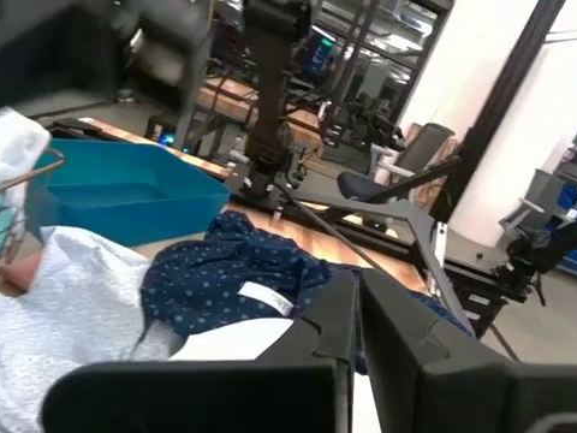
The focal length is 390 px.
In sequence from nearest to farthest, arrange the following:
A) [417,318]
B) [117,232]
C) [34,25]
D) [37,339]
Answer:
[417,318], [34,25], [37,339], [117,232]

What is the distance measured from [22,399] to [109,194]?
0.408 metres

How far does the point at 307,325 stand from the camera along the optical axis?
2.82 inches

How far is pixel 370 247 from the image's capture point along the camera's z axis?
2.658ft

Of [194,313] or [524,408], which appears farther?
[194,313]

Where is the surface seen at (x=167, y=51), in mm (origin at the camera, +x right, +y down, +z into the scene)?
(-54, -74, 180)

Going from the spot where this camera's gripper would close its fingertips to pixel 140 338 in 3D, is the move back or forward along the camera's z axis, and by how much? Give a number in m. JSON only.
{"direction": "forward", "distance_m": 0.204}

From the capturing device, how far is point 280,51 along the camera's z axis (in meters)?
0.549

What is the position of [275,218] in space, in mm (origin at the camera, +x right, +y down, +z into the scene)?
(-22, 4, 757)

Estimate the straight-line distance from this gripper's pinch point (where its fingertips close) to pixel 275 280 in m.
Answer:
0.235

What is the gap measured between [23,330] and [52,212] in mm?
163

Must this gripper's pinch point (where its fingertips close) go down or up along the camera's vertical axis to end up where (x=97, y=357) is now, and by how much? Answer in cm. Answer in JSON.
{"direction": "down", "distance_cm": 8.3}

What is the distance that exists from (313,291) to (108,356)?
159mm

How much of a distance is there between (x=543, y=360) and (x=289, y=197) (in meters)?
2.673

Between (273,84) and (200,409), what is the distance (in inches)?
24.00

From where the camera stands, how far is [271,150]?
0.749 m

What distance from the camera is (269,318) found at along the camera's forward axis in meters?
0.304

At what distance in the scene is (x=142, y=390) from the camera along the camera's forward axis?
3.6cm

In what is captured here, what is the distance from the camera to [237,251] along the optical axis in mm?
389

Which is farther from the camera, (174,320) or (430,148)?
(430,148)

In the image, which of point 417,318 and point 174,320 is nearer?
point 417,318

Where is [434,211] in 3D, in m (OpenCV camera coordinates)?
(0.298, -0.011, 0.769)

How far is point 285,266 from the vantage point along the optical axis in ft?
1.131

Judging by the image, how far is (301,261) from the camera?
0.338 m

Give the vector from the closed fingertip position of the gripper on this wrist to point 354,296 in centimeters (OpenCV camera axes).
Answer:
(-0.6, -0.3, -2.3)

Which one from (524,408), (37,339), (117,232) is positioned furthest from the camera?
(117,232)

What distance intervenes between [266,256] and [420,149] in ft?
8.286
